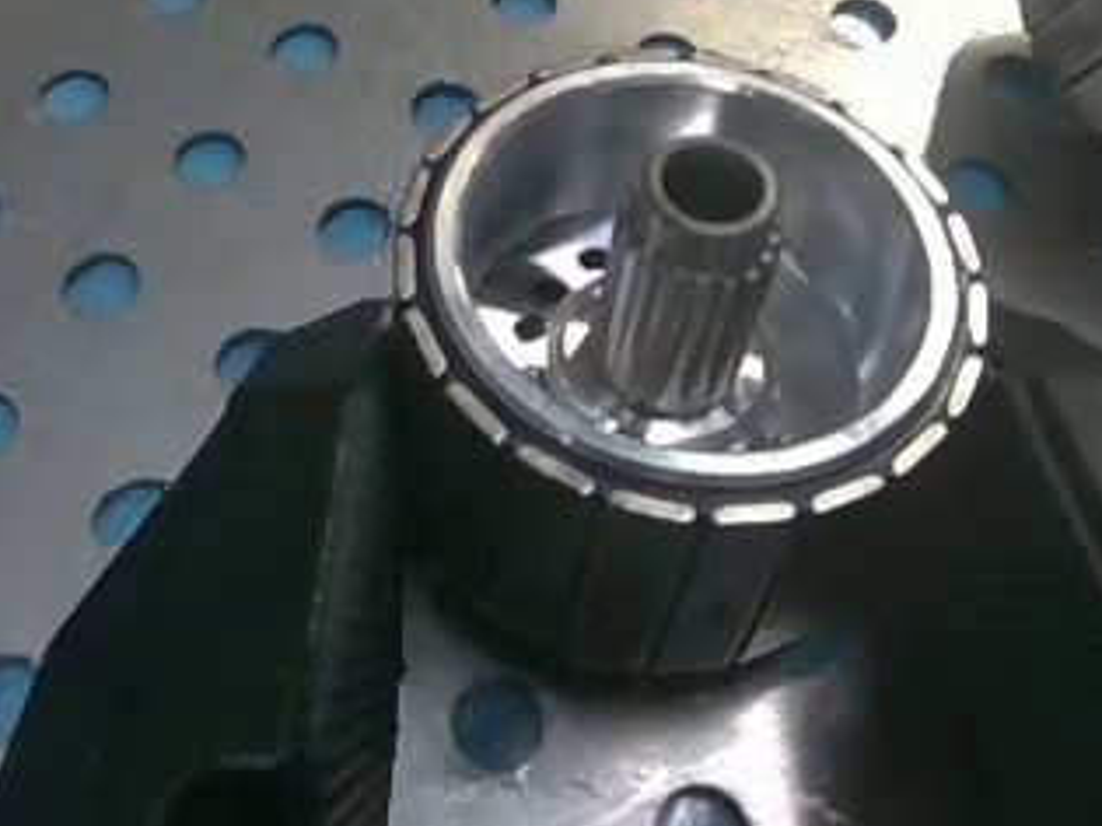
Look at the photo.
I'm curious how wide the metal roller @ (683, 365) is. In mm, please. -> 37 millimetres.
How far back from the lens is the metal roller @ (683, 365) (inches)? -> 3.5 inches.
